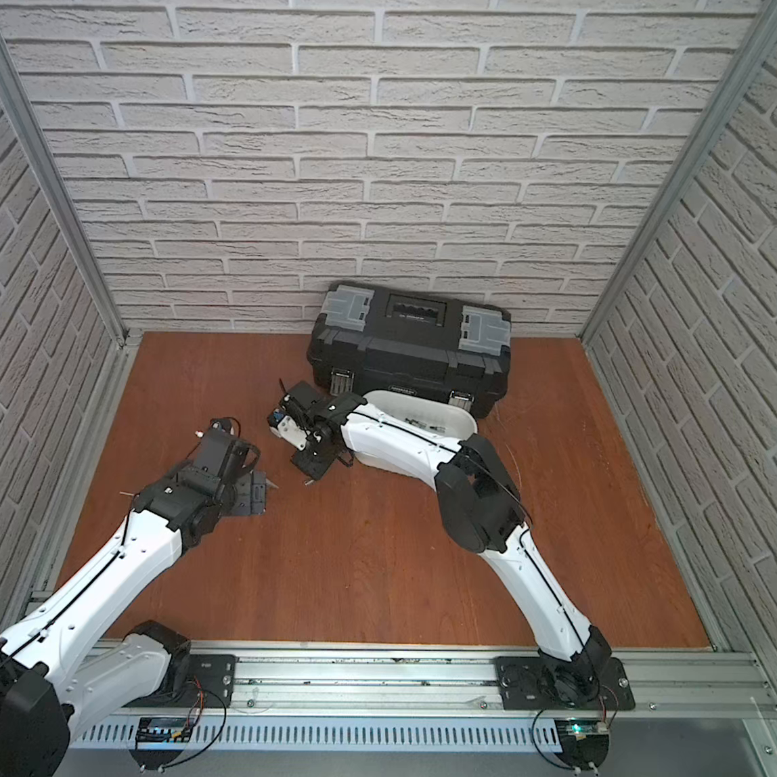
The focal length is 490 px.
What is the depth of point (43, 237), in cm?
94.3
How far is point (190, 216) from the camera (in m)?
1.01
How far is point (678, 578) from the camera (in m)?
0.86
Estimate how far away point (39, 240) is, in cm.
92.4
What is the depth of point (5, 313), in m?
0.82
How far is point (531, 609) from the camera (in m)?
0.65
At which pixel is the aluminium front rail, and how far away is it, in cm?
(109, 679), 53.8 cm
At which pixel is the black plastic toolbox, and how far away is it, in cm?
(365, 338), 97.8 cm
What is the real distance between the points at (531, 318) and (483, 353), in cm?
35.5
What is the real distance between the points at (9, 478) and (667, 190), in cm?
131.8
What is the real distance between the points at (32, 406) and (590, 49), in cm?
113.0
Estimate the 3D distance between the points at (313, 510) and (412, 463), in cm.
35.7
